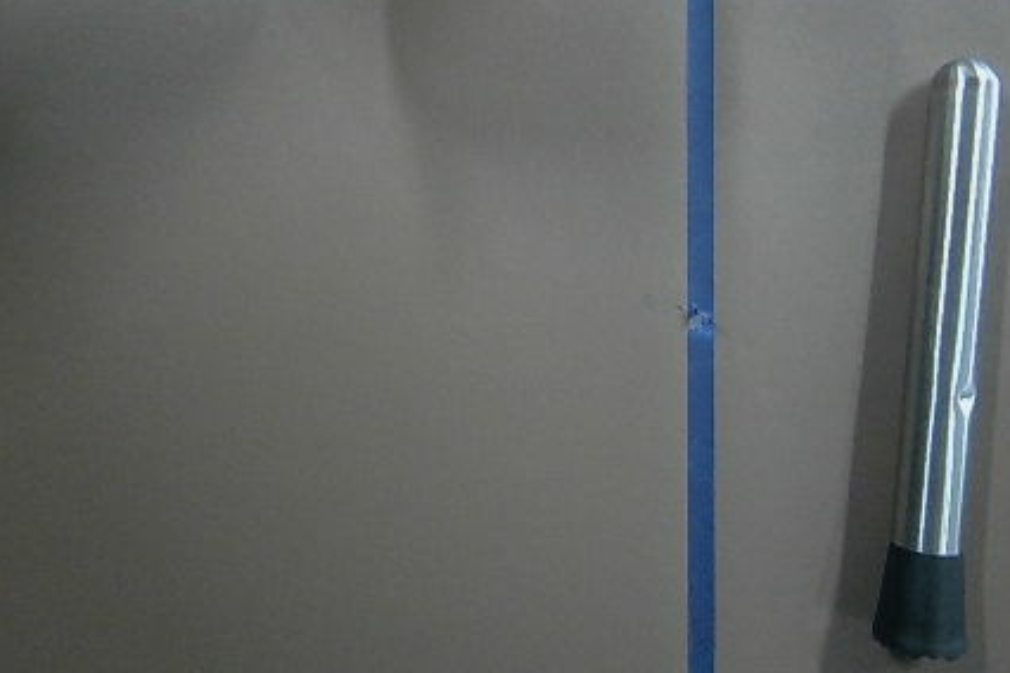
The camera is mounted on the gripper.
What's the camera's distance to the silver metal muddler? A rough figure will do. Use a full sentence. Seen from the camera, the silver metal muddler lies at a depth of 381 millimeters.
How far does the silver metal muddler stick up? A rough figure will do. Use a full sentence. The silver metal muddler rises 21 millimeters from the tabletop.
